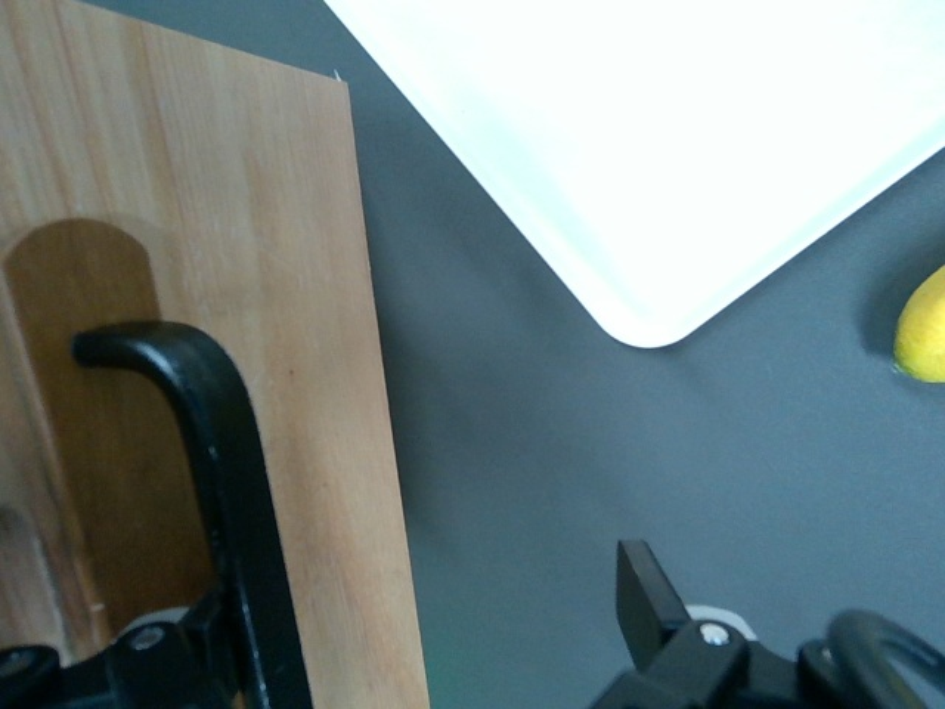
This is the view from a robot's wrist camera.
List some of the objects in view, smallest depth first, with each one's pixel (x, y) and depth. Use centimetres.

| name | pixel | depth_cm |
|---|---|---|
| wooden board | [235, 176] | 16.3 |
| white plastic tray | [663, 160] | 30.7 |

